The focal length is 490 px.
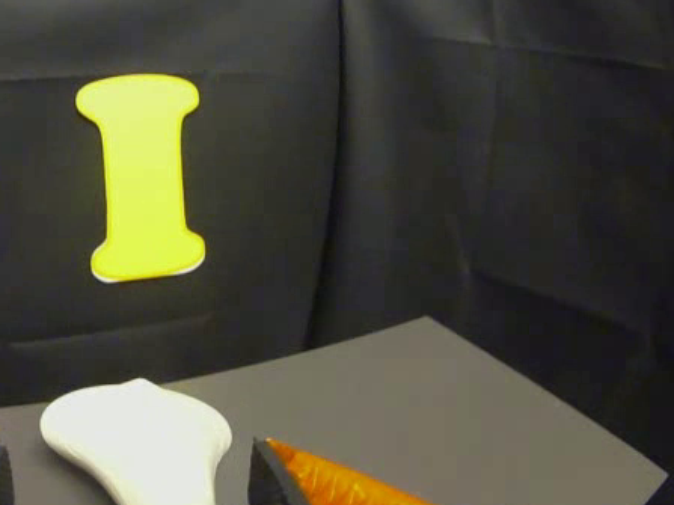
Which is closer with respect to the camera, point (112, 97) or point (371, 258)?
point (112, 97)

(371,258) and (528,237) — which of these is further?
(371,258)

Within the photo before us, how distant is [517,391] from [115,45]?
64.3 cm

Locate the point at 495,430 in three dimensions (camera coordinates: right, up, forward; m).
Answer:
(0.119, -0.131, 0.306)

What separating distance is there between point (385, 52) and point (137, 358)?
718mm

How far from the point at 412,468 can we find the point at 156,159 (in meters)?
0.567

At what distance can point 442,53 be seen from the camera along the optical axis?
0.739 metres

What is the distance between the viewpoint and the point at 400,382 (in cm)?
35.0

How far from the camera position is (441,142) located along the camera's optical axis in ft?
2.580

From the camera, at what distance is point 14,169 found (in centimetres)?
51.5

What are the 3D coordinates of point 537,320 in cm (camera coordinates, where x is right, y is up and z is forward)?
(33.1, -11.6, 73.6)

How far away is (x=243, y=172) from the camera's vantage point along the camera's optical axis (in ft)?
2.481

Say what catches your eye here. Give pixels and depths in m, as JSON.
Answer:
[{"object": "white steamer", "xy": [162, 498], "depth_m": 0.191}, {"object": "grey table", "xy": [480, 421], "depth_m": 0.314}]

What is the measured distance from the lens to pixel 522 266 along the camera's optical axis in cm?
74.2

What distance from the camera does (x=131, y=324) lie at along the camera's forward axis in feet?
2.302

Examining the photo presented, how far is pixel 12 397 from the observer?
596 mm

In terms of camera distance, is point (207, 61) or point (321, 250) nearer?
point (207, 61)

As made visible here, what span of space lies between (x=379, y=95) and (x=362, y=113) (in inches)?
1.86
